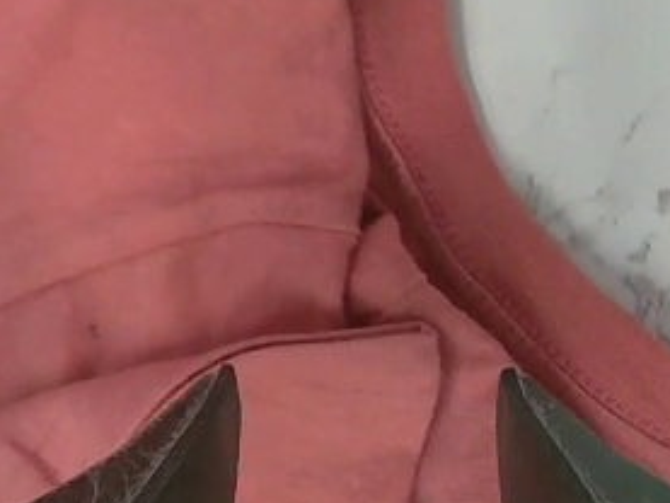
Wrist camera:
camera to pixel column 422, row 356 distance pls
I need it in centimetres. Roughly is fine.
About 19 centimetres
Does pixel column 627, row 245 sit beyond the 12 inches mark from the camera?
No
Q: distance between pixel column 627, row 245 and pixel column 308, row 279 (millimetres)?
About 66 millimetres
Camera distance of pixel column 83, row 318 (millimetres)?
About 224 millimetres
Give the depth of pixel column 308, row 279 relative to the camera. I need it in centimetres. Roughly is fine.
About 19 centimetres
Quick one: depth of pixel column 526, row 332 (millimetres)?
About 195 millimetres
